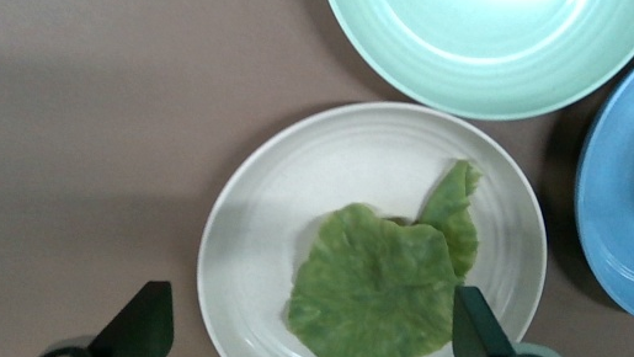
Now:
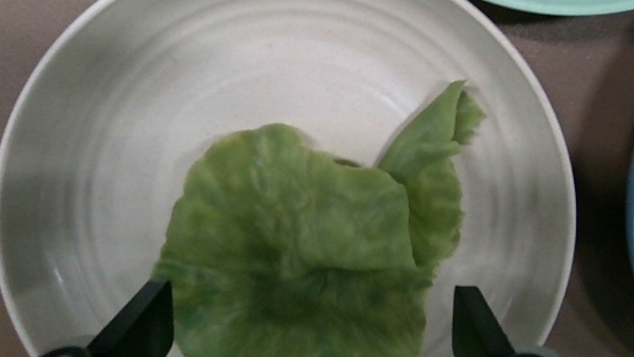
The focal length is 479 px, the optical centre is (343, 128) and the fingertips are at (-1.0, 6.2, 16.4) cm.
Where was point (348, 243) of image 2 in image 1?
[413, 271]
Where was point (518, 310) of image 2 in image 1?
[518, 290]
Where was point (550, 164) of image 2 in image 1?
[525, 201]
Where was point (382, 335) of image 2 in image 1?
[438, 318]
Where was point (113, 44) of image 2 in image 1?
[250, 176]
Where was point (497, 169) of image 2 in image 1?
[493, 205]
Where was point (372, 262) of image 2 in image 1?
[429, 280]
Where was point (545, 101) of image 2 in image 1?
[518, 169]
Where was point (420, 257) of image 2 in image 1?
[457, 271]
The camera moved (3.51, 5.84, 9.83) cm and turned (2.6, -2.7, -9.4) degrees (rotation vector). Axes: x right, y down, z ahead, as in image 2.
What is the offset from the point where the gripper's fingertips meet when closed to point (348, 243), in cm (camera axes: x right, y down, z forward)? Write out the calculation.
Same point in image 1: (413, 271)
Lens distortion: small
Corrected for the turn = (413, 271) rotated by (-2.6, 2.7, 9.4) degrees = (411, 308)
Shift in y = 308 - 243 = 65 px
Pixels from centre = 308 - 128 = 180 px
Depth = (focal length · move down - pixels from centre · move ahead) / shift = (479 · 5.84 - 180 · 9.83) / 65 = (2797.36 - 1769.4) / 65 = 1027.96 / 65 = 15.8 cm
Right of the camera = (x - centre x) · depth / focal length = (348 - 343) · 15.8 / 479 = 0.2 cm
Down from the camera = (y - centre y) · depth / focal length = (243 - 128) · 15.8 / 479 = 3.8 cm
Offset = (right, down, depth) - fingertips = (0.2, 3.8, 15.8) - (-1.0, 6.2, 16.4) = (1.2, -2.4, -0.6) cm
Would closing now pinch that exact spot? no
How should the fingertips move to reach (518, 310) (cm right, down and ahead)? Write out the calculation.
Same point in image 1: (518, 290)
Lens distortion: small
Corrected for the turn = (518, 290) rotated by (-2.6, 2.7, 9.4) degrees = (515, 347)
Shift in y = 347 - 310 = 37 px
Pixels from centre = 347 - 128 = 219 px
Depth = (focal length · move down - pixels from centre · move ahead) / shift = (479 · 5.84 - 219 · 9.83) / 37 = (2797.36 - 2152.77) / 37 = 644.59 / 37 = 17.4 cm
Right of the camera = (x - centre x) · depth / focal length = (518 - 343) · 17.4 / 479 = 6.4 cm
Down from the camera = (y - centre y) · depth / focal length = (310 - 128) · 17.4 / 479 = 6.6 cm
Offset = (right, down, depth) - fingertips = (6.4, 6.6, 17.4) - (-1.0, 6.2, 16.4) = (7.4, 0.4, 1.0) cm
Would closing now pinch that exact spot? no
